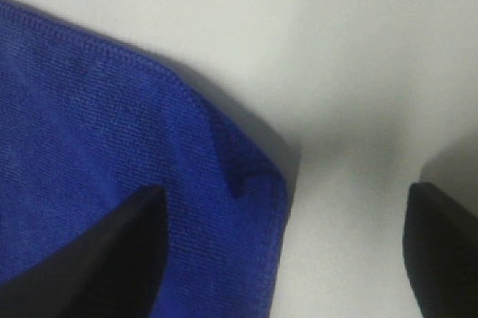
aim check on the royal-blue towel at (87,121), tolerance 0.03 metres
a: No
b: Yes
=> a
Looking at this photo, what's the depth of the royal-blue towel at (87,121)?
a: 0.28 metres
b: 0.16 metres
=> b
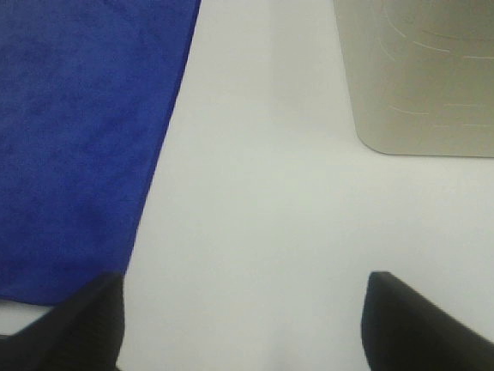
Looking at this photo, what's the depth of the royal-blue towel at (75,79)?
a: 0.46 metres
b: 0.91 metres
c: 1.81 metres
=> a
